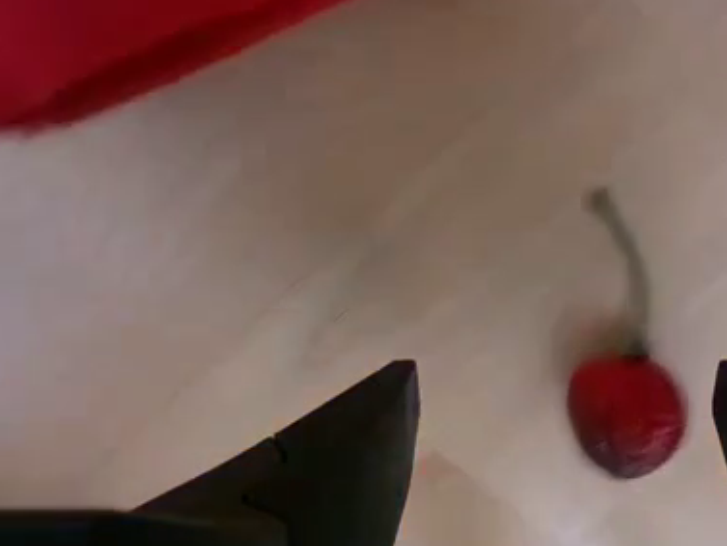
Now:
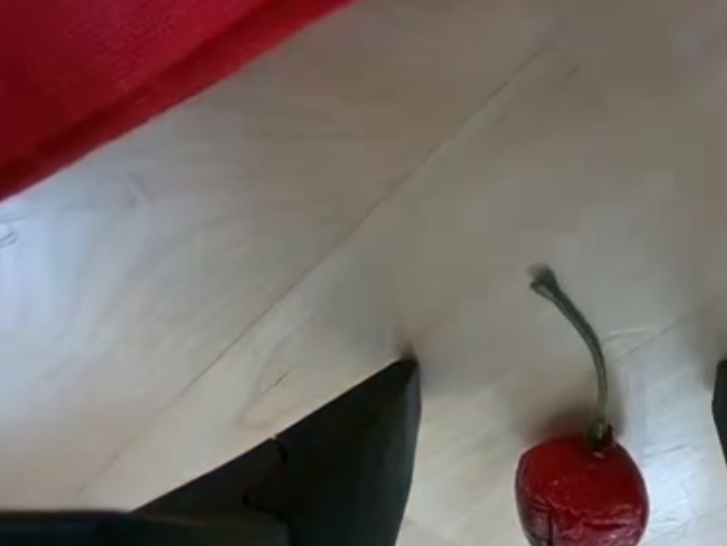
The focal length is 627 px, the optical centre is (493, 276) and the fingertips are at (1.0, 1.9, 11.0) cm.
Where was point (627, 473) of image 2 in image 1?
[667, 382]
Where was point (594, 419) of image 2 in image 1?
[635, 335]
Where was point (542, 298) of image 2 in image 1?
[592, 219]
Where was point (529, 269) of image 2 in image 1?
[584, 190]
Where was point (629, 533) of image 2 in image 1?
[674, 431]
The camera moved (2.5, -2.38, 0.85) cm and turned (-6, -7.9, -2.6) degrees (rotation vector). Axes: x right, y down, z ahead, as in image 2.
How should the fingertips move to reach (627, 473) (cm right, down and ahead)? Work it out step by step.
Match in image 1: (667, 382)
Lens distortion: small
Corrected for the turn = (667, 382) rotated by (6, 7.9, 2.6) degrees = (758, 329)
Disparity in y = 329 − 473 = -144 px
Pixels from centre = 329 − 276 = 53 px
Depth = (focal length × move down − pixels from centre × move ahead) ÷ disparity = (627 × (-2.38) − 53 × 0.85) ÷ (-144) = (-1492.26 − 45.05) ÷ (-144) = -1537.31 ÷ (-144) = 10.7 cm
Right of the camera = (x − centre x) × depth ÷ focal length = (627 − 493) × 10.7 ÷ 627 = 2.3 cm
Down from the camera = (y − centre y) × depth ÷ focal length = (473 − 276) × 10.7 ÷ 627 = 3.4 cm
From the fingertips = (right, down, depth) − fingertips = (2.3, 3.4, 10.7) − (1.0, 1.9, 11.0) = (1.3, 1.5, -0.3) cm
Is that point where the fingertips would close? maybe
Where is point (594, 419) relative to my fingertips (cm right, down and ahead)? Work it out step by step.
Match in image 1: (635, 335)
Lens distortion: small
Corrected for the turn = (635, 335) rotated by (6, 7.9, 2.6) degrees = (727, 279)
Disparity in y = 279 − 419 = -140 px
Pixels from centre = 279 − 276 = 3 px
Depth = (focal length × move down − pixels from centre × move ahead) ÷ disparity = (627 × (-2.38) − 3 × 0.85) ÷ (-140) = (-1492.26 − 2.55) ÷ (-140) = -1494.81 ÷ (-140) = 10.7 cm
Right of the camera = (x − centre x) × depth ÷ focal length = (594 − 493) × 10.7 ÷ 627 = 1.7 cm
Down from the camera = (y − centre y) × depth ÷ focal length = (419 − 276) × 10.7 ÷ 627 = 2.4 cm
From the fingertips = (right, down, depth) − fingertips = (1.7, 2.4, 10.7) − (1.0, 1.9, 11.0) = (0.7, 0.5, -0.3) cm
Is that point where the fingertips would close? yes
